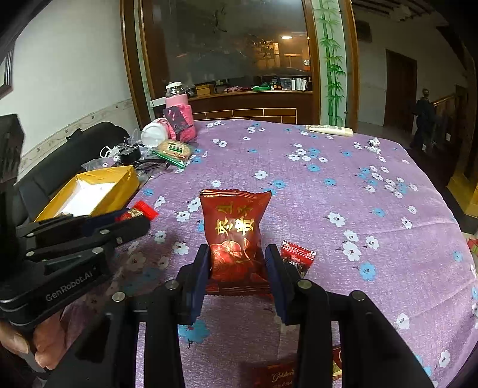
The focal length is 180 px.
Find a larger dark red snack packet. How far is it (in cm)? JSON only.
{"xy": [233, 213], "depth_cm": 11.6}
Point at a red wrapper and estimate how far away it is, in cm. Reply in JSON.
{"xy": [296, 255], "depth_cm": 16.8}
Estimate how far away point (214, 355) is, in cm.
10.7
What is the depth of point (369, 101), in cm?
285.3
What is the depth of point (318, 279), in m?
0.153
